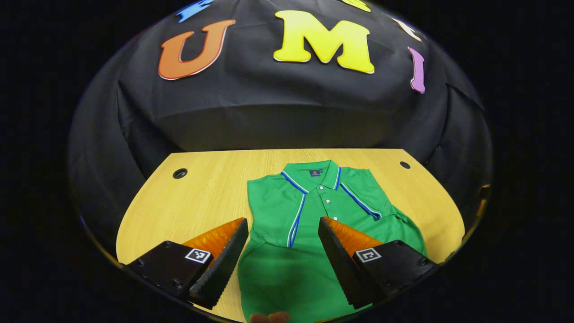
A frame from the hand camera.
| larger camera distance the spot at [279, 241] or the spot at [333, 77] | spot at [333, 77] |
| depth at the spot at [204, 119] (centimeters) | 38.8 |
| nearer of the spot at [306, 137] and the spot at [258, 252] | spot at [258, 252] |
